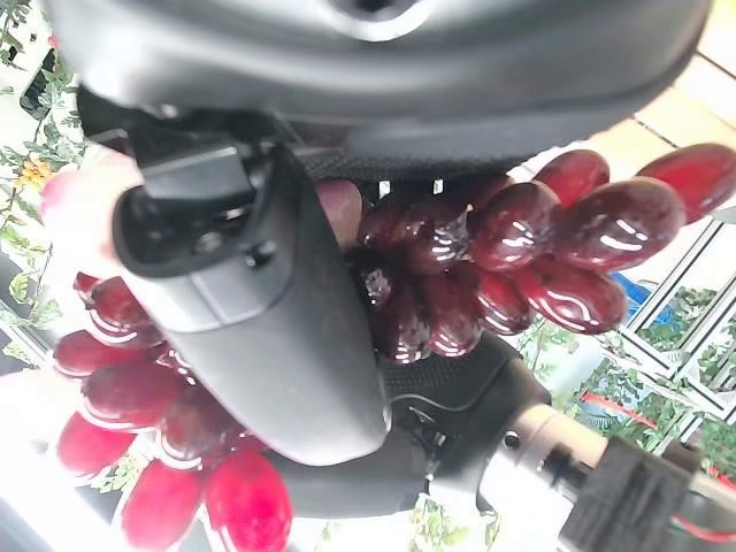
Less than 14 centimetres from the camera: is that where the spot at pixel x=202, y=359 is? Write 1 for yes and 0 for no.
1

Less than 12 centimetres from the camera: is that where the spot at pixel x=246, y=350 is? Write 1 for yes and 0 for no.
1

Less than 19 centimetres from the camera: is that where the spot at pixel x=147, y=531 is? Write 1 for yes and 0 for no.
1

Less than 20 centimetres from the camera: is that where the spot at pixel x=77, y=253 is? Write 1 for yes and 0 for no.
1

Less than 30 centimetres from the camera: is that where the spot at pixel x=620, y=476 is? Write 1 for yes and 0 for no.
1

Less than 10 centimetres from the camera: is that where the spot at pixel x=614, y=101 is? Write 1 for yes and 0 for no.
1

